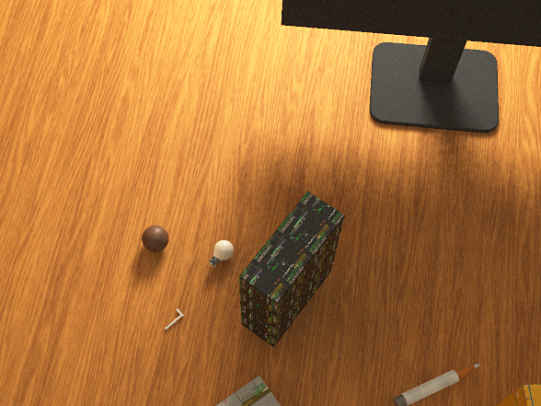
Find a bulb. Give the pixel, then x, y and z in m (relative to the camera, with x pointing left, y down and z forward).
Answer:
(221,252), at (0.077, 0.077, 1.223)

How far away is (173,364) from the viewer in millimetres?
1172

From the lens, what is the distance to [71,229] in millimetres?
1266

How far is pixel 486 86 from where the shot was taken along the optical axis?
1391 mm

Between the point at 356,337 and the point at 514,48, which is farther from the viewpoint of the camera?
the point at 514,48

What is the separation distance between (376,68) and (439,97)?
0.395 feet

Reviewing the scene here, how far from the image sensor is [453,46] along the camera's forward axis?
1.301 meters

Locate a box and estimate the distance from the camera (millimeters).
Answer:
(289, 268), 1022 millimeters

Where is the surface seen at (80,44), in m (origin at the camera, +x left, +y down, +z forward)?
(0.347, -0.289, 1.428)

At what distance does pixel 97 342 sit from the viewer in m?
1.184

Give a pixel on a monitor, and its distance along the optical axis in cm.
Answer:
(448,10), 121.0 cm

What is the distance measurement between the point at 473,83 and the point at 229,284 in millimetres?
561

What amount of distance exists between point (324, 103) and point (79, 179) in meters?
0.441

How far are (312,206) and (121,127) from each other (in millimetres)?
448

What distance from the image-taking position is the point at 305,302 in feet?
3.942

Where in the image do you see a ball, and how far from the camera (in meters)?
[155,238], 1.217 meters

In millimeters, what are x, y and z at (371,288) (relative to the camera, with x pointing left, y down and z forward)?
(-157, 133, 1232)

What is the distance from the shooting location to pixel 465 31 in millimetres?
1250

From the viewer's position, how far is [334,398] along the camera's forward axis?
3.791ft
